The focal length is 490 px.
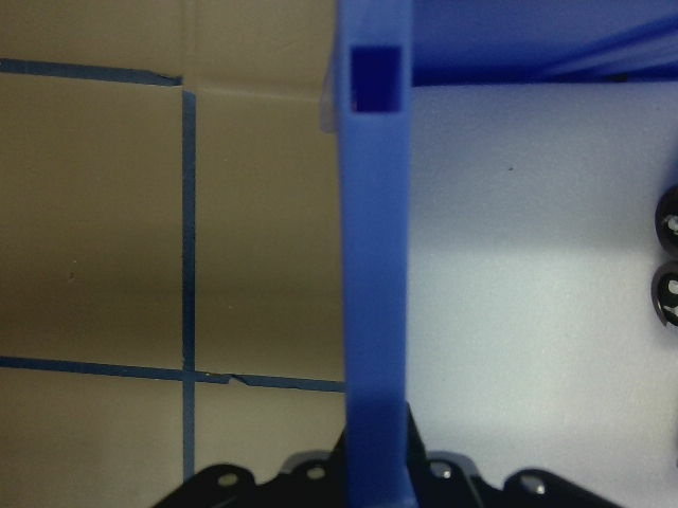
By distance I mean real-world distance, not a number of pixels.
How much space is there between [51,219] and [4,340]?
0.12 metres

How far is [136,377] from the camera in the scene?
416 millimetres

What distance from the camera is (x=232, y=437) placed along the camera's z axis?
429 millimetres

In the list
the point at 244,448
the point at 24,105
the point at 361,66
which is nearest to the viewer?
the point at 361,66

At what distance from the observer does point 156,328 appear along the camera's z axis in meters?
0.41

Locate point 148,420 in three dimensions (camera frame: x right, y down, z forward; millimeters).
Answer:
(-169, 146, 425)

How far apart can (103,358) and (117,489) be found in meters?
0.13

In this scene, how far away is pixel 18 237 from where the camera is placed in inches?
15.38

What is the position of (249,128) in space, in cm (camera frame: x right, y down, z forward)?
(-7.1, -9.5, 37.3)

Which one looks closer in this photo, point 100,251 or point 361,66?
point 361,66

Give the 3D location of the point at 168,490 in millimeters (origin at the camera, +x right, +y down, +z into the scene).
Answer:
(-157, 214, 439)

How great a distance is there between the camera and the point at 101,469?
43.6cm

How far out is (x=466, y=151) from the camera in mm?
322

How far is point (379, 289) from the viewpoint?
10.0 cm

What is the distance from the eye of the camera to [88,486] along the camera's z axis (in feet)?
1.44

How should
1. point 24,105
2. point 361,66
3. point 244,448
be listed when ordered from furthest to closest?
point 244,448, point 24,105, point 361,66

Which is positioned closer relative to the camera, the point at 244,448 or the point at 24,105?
the point at 24,105

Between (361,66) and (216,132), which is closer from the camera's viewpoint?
(361,66)

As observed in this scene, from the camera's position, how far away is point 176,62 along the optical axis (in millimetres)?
362

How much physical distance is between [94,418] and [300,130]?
0.998ft

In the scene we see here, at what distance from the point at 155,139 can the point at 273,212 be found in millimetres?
105

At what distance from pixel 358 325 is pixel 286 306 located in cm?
30.6

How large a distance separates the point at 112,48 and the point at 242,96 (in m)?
0.10
